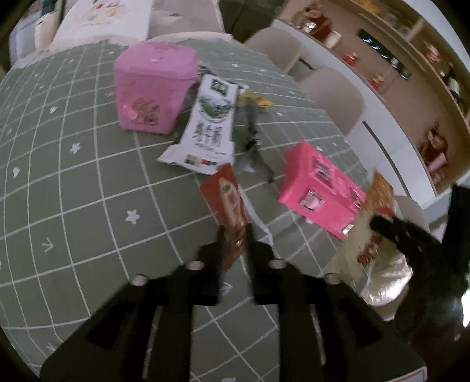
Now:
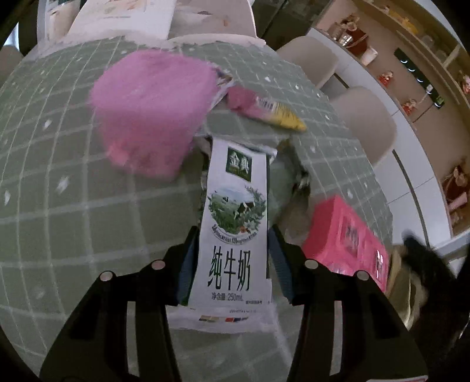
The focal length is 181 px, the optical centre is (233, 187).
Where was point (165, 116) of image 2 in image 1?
[171, 73]
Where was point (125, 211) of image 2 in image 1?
[132, 158]
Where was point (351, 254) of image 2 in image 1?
[323, 182]
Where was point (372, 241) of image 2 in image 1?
[345, 179]
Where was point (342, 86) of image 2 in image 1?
[308, 69]
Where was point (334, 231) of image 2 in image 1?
[304, 163]
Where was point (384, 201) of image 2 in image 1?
[356, 159]
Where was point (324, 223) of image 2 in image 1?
[295, 160]
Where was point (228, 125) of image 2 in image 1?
hidden
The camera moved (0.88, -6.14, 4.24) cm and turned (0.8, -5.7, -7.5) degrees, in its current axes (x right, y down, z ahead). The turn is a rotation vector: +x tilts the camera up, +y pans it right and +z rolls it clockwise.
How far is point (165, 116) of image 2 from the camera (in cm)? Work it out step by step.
Same point in image 1: (171, 73)
Lens distortion: too large to triangulate
Estimated depth ≈ 8.4 cm
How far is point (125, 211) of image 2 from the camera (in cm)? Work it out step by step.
Same point in image 1: (132, 158)
Lens distortion: too large to triangulate
Estimated depth ≈ 13.6 cm
